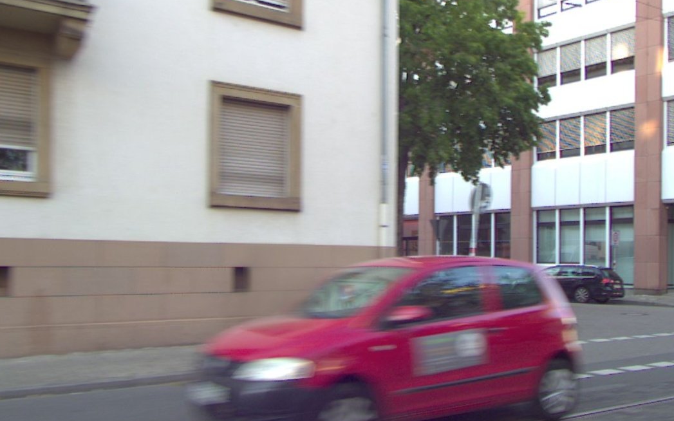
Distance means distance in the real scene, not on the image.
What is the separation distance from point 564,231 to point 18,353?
26.5 m

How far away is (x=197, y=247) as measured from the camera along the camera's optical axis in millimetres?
10521

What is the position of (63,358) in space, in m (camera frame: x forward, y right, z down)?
(8.50, -3.76, 1.95)

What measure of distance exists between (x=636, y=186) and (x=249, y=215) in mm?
21654

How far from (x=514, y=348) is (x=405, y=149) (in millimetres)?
14844

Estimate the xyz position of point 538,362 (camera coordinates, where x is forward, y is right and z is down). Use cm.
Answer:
(581, 185, 134)

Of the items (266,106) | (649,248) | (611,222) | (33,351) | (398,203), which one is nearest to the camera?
(33,351)

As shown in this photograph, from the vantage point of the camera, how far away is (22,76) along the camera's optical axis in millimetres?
9400

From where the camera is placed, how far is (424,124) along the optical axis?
17041 mm

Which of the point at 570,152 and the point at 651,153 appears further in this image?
the point at 570,152

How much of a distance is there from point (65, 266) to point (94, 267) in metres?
0.40

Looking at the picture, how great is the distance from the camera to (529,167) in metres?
31.3

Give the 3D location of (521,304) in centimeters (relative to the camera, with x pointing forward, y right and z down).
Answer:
(593, 171, 84)

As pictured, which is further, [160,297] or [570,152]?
[570,152]

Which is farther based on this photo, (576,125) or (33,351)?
(576,125)

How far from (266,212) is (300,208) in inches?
27.4

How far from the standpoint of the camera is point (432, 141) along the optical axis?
17.2 meters

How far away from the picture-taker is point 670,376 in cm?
794

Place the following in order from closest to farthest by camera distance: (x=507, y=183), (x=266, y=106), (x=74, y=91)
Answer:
(x=74, y=91) < (x=266, y=106) < (x=507, y=183)

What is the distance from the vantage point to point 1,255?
891cm

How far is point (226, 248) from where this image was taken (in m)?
10.8

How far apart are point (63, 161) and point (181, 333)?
318 centimetres

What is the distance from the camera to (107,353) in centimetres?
900
